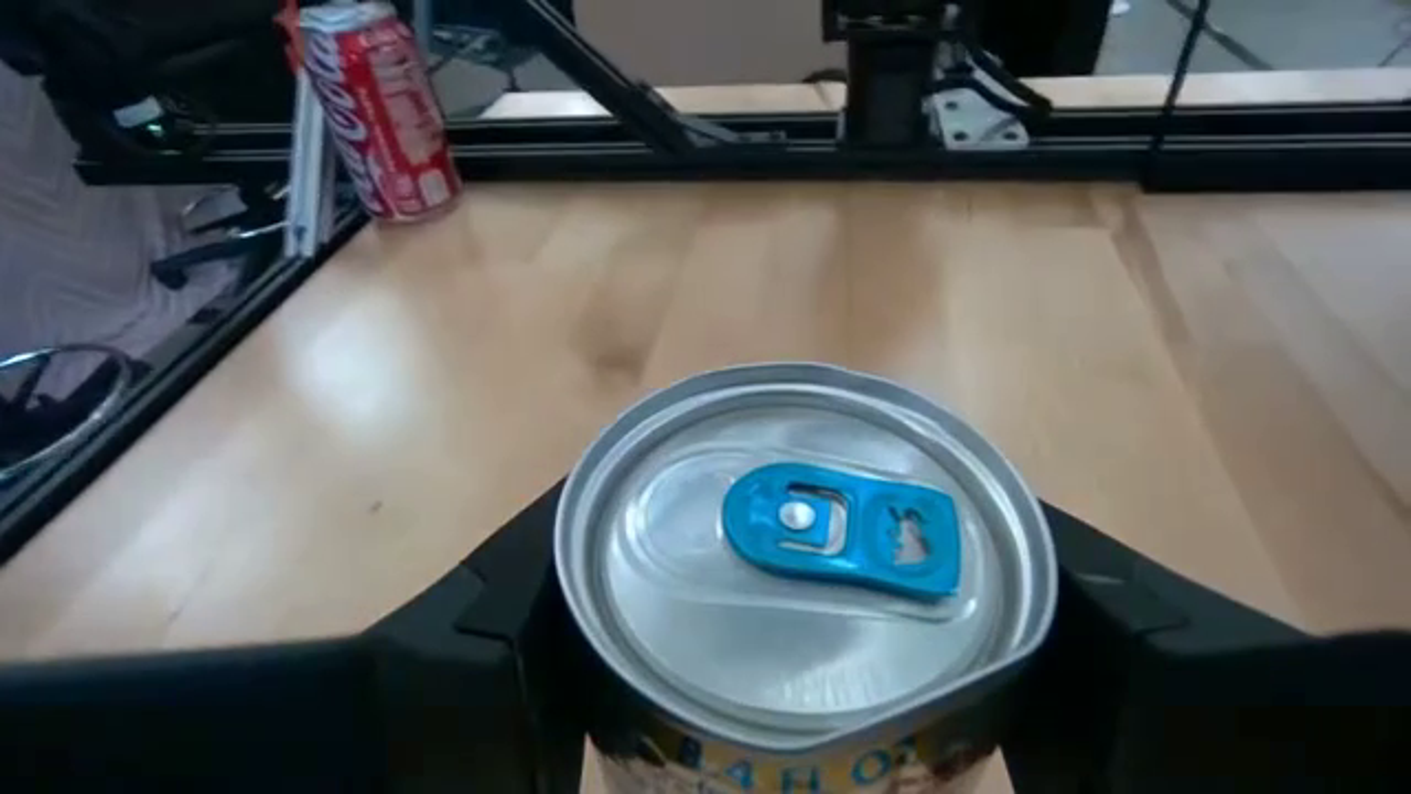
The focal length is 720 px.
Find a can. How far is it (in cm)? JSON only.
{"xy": [805, 563], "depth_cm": 7.6}
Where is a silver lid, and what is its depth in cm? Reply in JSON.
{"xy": [781, 660], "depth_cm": 7.1}
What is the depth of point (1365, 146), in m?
0.41
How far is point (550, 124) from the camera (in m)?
0.54
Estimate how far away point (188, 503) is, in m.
0.30
